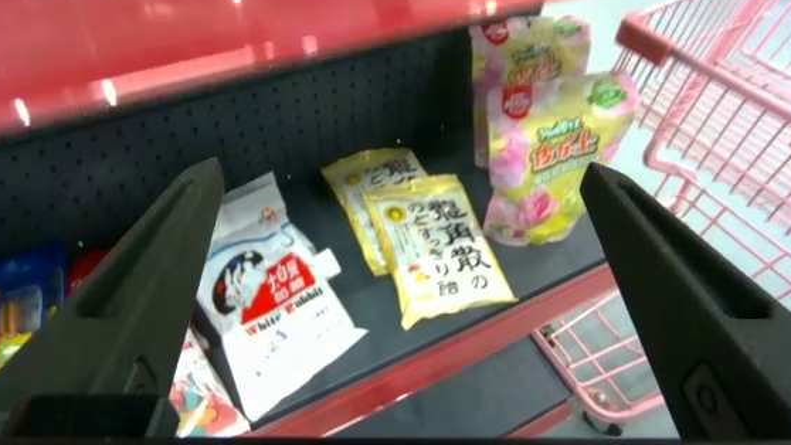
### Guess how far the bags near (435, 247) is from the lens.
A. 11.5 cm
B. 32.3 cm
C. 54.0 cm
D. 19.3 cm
C

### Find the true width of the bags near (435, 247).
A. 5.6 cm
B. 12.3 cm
B

